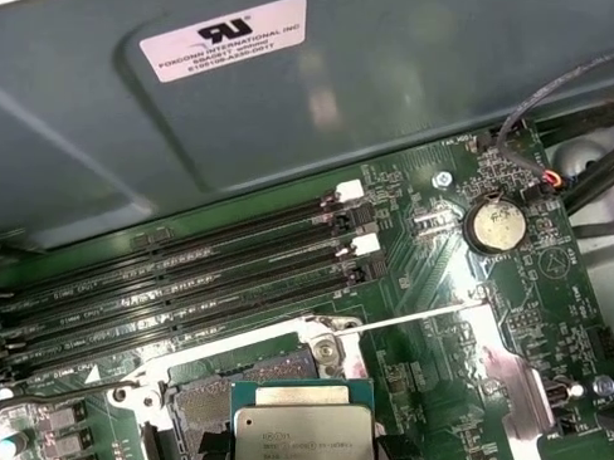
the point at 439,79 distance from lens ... 14.7 centimeters.
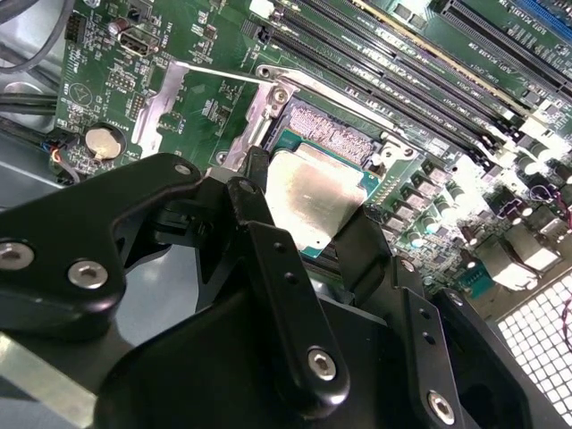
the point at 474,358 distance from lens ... 10.0 centimeters.
